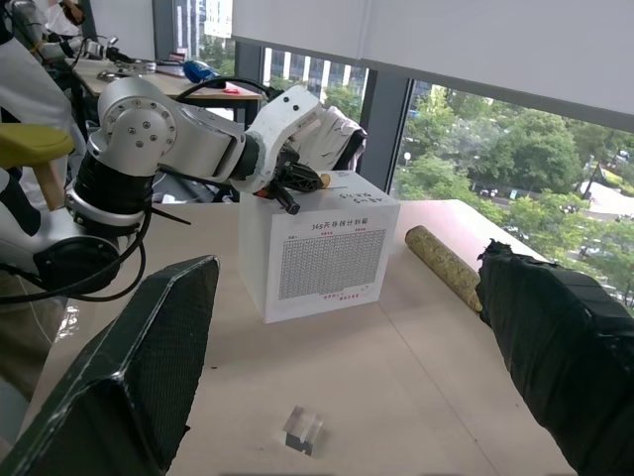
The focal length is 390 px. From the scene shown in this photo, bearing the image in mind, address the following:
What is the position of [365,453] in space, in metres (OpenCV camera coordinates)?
(0.043, 0.173, 0.313)

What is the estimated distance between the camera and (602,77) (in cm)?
51.7

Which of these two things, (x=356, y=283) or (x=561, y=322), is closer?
(x=561, y=322)

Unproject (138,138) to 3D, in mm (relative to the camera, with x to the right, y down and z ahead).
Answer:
(-127, -73, 286)

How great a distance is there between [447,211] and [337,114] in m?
0.42

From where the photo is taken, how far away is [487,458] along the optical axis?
31.7 cm

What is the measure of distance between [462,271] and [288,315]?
0.846 ft

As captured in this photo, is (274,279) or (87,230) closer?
(87,230)

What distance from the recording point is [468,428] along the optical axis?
0.34m

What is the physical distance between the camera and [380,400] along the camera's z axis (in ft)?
1.20

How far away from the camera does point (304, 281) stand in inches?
17.33

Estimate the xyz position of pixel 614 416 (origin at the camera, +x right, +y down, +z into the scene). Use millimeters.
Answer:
(48, 28, 61)

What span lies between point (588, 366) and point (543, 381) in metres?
0.01

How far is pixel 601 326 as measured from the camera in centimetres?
6.3

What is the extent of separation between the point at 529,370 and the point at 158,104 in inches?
11.27

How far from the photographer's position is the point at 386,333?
0.45m

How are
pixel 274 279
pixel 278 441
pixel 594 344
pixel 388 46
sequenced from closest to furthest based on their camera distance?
pixel 594 344 → pixel 278 441 → pixel 274 279 → pixel 388 46

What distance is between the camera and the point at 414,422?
1.130ft

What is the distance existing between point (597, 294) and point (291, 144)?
35.7 cm

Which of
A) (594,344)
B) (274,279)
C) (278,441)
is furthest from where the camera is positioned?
(274,279)

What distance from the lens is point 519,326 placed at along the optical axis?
8.2 cm

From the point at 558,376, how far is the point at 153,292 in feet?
0.25

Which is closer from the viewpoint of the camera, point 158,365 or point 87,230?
point 158,365
